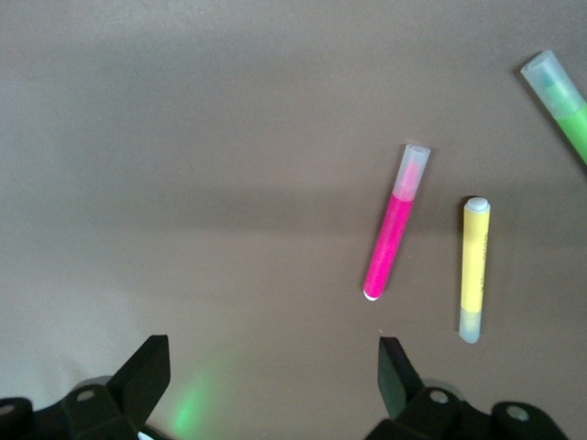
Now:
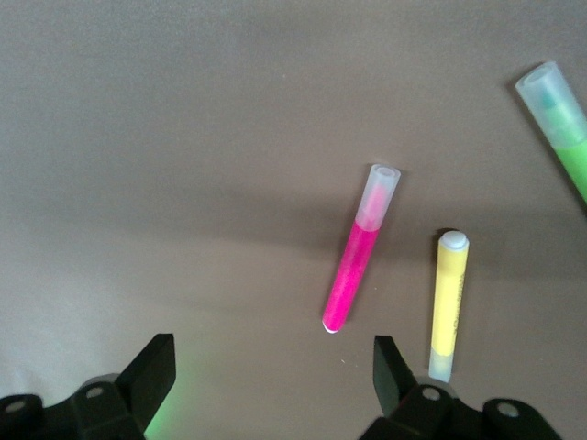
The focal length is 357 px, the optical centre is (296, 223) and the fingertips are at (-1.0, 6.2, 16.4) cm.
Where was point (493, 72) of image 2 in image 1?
[502, 62]
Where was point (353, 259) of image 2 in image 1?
[392, 228]
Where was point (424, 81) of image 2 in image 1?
[446, 72]
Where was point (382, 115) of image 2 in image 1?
[413, 103]
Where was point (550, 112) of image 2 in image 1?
[550, 89]
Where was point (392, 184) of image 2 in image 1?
[423, 159]
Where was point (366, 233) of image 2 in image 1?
[403, 203]
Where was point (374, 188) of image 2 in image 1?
[409, 163]
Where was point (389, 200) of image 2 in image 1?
[421, 173]
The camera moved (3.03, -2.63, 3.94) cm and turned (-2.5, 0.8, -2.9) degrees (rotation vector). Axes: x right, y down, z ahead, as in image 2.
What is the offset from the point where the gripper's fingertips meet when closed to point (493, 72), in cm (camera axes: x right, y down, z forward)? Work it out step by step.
Same point in image 1: (502, 62)
Lens distortion: small
With the camera's turn undone = (502, 62) rotated by (2.5, -0.8, 2.9) degrees = (508, 55)
Parallax in y = 55 - 72 = -17 px
Pixels from centre = 55 - 223 = -168 px
Depth = (focal length · move down - pixels from centre · move ahead) / parallax = (357 · (-2.63) - (-168) · 3.94) / (-17) = (-938.91 - (-661.92)) / (-17) = -276.99 / (-17) = 16.3 cm
Right of the camera ≈ 9.2 cm
Down from the camera ≈ -7.0 cm
Offset = (right, down, depth) - fingertips = (9.2, -7.0, 16.3) - (-1.0, 6.2, 16.4) = (10.2, -13.2, -0.1) cm
Between the fingers? no
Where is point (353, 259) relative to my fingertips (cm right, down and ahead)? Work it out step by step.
Same point in image 1: (392, 228)
Lens distortion: small
With the camera's turn undone = (392, 228) rotated by (2.5, -0.8, 2.9) degrees = (387, 217)
Parallax in y = 217 - 259 = -42 px
Pixels from centre = 217 - 223 = -6 px
Depth = (focal length · move down - pixels from centre · move ahead) / parallax = (357 · (-2.63) - (-6) · 3.94) / (-42) = (-938.91 - (-23.64)) / (-42) = -915.27 / (-42) = 21.8 cm
Right of the camera = (x - centre x) · depth / focal length = (353 - 296) · 21.8 / 357 = 3.5 cm
Down from the camera = (y - centre y) · depth / focal length = (259 - 223) · 21.8 / 357 = 2.2 cm
Offset = (right, down, depth) - fingertips = (3.5, 2.2, 21.8) - (-1.0, 6.2, 16.4) = (4.5, -4.0, 5.4) cm
Between the fingers? no
